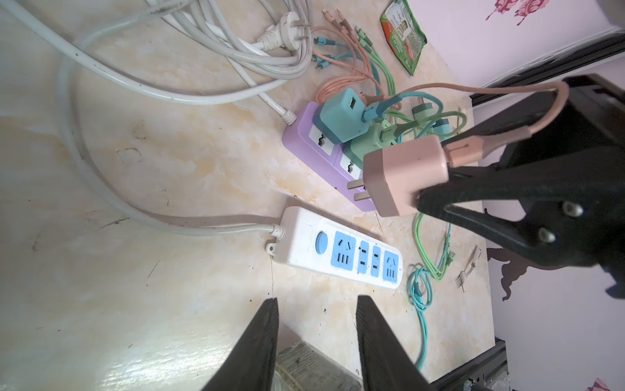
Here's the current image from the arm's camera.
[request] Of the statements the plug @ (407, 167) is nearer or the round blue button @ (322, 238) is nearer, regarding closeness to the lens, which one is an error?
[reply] the round blue button is nearer
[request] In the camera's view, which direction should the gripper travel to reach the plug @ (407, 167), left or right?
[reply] right
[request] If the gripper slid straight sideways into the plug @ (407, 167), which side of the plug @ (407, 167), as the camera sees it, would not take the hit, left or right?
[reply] right
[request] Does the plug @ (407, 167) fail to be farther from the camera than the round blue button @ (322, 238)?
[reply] yes
